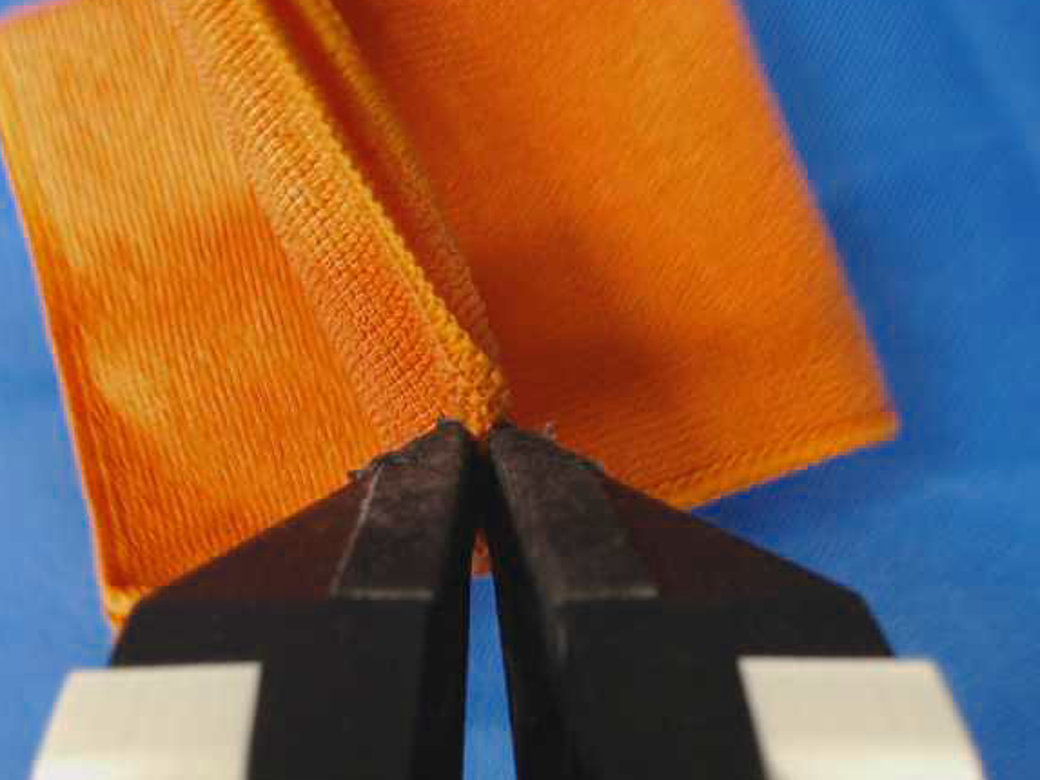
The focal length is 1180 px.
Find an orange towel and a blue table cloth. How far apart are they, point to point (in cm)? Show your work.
Orange towel: at (607, 187), depth ~ 22.8 cm
Blue table cloth: at (901, 51), depth ~ 24.5 cm
Gap in the image plane ~ 7.1 cm
Depth gap = 24.5 - 22.8 = 1.7 cm
Distance = sqrt(gap in the image plane**2 + depth gap**2) = sqrt(7.1**2 + 1.7**2) = 7.3 cm
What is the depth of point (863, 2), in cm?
24.8
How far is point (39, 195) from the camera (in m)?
0.23
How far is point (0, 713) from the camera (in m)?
0.23
